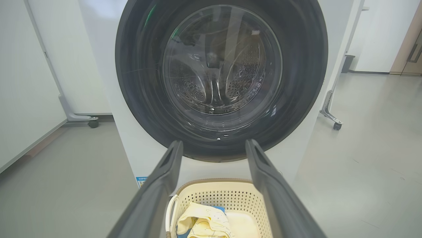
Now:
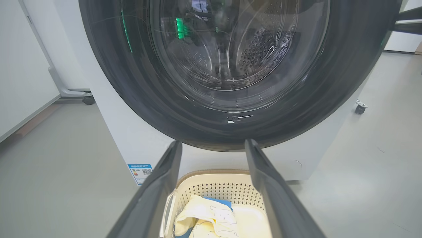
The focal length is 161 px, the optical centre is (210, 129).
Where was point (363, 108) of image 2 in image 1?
[339, 125]
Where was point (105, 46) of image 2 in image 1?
[131, 87]
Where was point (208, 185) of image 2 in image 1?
[204, 193]
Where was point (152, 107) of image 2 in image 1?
[161, 129]
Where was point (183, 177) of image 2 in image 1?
[183, 186]
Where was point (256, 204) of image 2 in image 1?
[246, 209]
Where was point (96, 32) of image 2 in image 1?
[125, 79]
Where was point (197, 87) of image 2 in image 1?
[194, 113]
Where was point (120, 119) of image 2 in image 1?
[134, 139]
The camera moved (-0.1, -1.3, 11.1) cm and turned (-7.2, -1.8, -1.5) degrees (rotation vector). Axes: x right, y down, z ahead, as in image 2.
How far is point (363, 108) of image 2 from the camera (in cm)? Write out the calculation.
Match in image 1: (339, 125)
Lens distortion: too large to triangulate
Estimated depth ~ 96.3 cm
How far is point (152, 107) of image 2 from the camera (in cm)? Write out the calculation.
Match in image 1: (161, 129)
Lens distortion: small
With the camera's turn undone = (161, 129) rotated by (7.2, 1.8, 1.5) degrees = (166, 108)
Parallax in x = 166 - 152 = 14 px
Pixels from centre = 166 - 210 = -44 px
Depth = (focal length * move right - pixels from centre * move ahead) / parallax = (161 * (-0.1) - (-44) * 11.1) / 14 = (-16.1 - (-488.4)) / 14 = 472.3 / 14 = 33.7 cm
